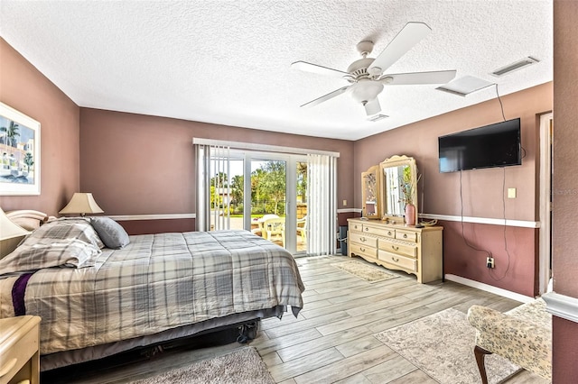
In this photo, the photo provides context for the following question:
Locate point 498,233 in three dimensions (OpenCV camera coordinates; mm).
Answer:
(2703, 529, 3205)

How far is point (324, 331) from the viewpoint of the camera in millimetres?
2357

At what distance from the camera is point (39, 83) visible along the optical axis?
98.9 inches

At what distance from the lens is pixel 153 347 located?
77.9 inches

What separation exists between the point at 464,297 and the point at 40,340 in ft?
13.4

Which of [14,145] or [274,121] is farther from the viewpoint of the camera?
[274,121]

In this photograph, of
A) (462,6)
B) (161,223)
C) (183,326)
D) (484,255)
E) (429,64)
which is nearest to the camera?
(462,6)

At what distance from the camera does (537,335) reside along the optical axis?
1.26 metres

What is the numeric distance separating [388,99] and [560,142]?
257 centimetres

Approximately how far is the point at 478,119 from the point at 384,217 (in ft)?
7.02

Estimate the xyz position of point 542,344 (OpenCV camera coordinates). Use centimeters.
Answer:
(126, 76, 123)

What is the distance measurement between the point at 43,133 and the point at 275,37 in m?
2.60

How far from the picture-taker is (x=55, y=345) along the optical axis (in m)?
1.58

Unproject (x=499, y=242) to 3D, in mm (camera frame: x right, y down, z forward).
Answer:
(2708, 655, 3197)

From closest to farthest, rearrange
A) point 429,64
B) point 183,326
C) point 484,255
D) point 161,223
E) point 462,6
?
point 462,6, point 183,326, point 429,64, point 484,255, point 161,223

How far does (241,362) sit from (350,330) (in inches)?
41.5

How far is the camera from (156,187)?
394 cm

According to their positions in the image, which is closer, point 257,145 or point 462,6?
point 462,6

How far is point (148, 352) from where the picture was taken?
6.52 feet

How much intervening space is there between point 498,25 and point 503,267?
280 cm

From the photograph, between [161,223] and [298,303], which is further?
[161,223]

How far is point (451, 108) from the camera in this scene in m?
3.60

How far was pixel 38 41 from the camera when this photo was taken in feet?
6.67
